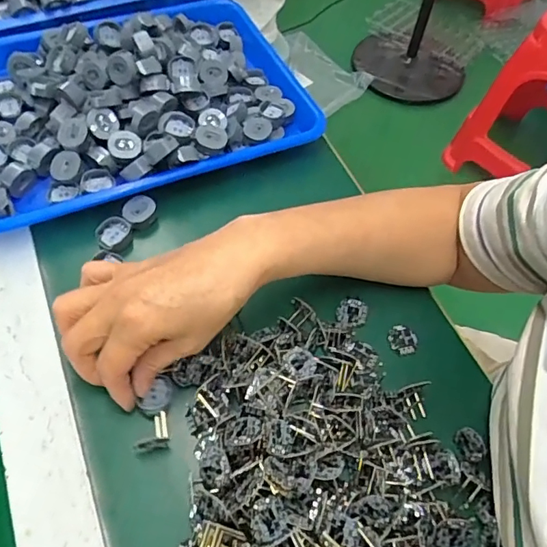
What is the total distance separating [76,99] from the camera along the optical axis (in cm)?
44.3

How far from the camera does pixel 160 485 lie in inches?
13.11

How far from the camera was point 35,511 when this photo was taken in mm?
316

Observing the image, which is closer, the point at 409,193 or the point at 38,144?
the point at 409,193

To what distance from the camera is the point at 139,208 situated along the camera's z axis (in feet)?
1.396

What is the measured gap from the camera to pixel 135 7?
552 millimetres

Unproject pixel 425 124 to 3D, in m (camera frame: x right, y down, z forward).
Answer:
(0.501, -0.493, 1.625)

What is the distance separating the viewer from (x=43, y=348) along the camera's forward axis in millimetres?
367

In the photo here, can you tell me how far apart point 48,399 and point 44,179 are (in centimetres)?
20.1

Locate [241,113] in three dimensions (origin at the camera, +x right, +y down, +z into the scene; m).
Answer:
(-0.032, -0.158, 0.485)

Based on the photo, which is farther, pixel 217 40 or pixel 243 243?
pixel 217 40

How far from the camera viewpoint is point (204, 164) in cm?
43.8

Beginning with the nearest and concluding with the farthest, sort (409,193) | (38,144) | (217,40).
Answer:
(409,193), (38,144), (217,40)

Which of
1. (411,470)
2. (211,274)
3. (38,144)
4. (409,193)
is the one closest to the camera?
(211,274)

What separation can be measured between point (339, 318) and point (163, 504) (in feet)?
0.608

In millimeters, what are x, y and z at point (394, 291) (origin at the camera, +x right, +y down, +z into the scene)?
(101, 15, 416)

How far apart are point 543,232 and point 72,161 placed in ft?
1.223

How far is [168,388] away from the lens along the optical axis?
14.05 inches

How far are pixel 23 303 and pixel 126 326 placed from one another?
139 mm

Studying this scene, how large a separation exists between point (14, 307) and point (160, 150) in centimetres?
17.1

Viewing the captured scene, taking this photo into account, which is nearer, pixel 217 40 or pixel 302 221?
pixel 302 221

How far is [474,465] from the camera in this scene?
0.348 meters

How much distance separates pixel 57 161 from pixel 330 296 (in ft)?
0.865
